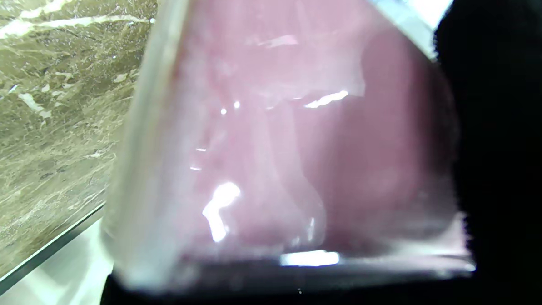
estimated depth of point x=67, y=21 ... 0.163 m.
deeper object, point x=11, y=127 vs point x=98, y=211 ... Point x=98, y=211.
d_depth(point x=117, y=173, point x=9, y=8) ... 0.279 m.
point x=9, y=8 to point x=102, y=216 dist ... 0.504 m.
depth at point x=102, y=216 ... 0.531 m.
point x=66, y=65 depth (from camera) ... 0.188 m.
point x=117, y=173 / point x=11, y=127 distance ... 0.232 m.
